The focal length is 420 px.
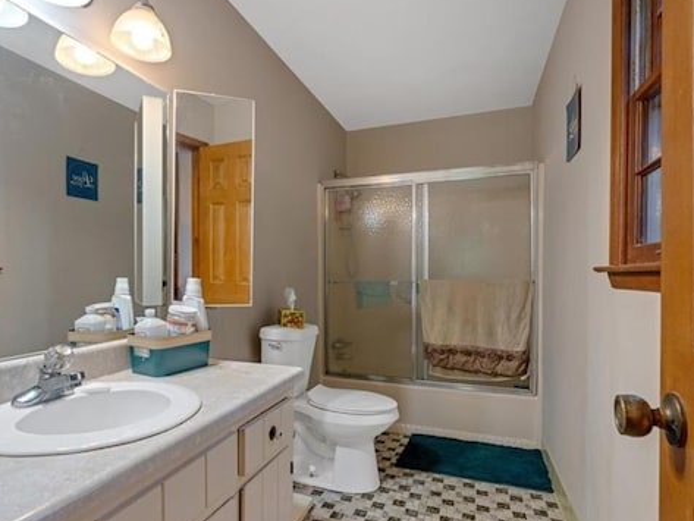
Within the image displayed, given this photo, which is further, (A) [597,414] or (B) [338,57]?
(B) [338,57]

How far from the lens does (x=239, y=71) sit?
2.07m

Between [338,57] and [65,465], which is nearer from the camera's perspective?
[65,465]

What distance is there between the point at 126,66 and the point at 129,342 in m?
0.93

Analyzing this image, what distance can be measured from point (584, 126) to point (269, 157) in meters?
1.47

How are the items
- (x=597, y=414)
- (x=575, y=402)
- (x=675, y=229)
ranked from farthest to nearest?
(x=575, y=402)
(x=597, y=414)
(x=675, y=229)

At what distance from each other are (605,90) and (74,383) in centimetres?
184

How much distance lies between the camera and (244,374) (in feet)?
4.13

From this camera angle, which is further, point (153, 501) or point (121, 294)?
point (121, 294)

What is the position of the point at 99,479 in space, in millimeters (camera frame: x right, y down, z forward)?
(-390, 343, 605)

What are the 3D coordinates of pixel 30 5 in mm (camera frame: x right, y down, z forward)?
(-860, -691, 1081)

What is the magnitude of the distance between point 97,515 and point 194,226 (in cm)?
124

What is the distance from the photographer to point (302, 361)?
85.9 inches

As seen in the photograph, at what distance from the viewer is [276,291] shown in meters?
2.40

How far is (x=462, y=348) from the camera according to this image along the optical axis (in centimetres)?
289

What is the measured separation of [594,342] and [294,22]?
1.98 m

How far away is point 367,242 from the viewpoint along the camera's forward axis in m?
3.17

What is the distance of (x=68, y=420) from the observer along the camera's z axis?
3.10 feet

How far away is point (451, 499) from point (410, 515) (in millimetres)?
266

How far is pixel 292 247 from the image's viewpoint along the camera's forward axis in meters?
2.64

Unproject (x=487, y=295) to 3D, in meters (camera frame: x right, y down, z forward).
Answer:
(0.92, 0.24, 2.88)

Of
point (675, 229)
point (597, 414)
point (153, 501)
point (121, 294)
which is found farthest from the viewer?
point (597, 414)

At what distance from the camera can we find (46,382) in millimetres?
939
